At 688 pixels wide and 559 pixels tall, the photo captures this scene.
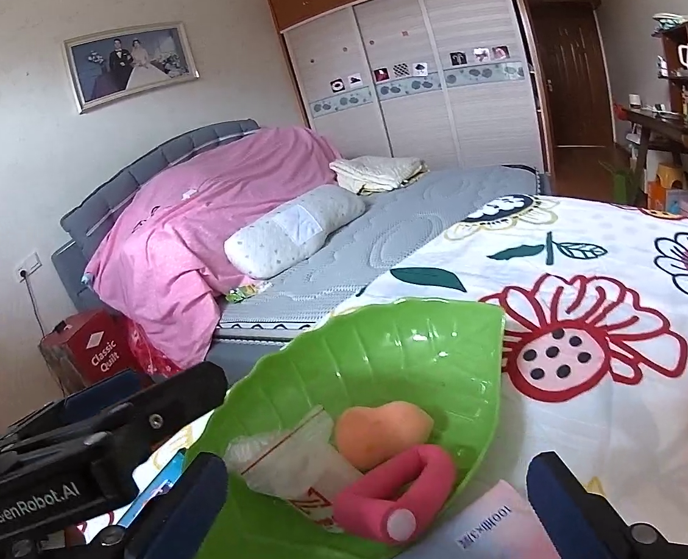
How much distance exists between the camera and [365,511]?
123mm

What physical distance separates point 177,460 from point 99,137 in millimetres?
2422

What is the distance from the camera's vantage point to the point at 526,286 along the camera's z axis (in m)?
0.317

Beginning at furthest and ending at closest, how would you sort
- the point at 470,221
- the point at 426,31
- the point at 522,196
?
the point at 426,31 > the point at 522,196 > the point at 470,221

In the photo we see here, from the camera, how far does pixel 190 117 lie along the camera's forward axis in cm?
250.9

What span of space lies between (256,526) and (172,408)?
0.122 meters

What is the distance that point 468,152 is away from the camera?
127.99 inches

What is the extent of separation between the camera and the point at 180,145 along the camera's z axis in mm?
2263

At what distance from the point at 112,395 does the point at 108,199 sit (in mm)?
2073

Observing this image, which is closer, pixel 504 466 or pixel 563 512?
pixel 563 512

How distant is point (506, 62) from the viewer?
2.688 metres

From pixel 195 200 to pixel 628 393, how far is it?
158.4 cm

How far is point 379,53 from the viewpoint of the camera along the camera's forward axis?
3139 mm

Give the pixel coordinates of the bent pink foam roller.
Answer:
(396,497)

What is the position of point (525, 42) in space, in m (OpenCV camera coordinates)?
(1.477, -2.173, 2.545)

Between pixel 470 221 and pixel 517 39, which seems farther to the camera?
pixel 517 39

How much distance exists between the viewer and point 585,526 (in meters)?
0.057

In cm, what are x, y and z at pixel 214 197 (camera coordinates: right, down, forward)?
(-55.5, -36.5, 153.3)
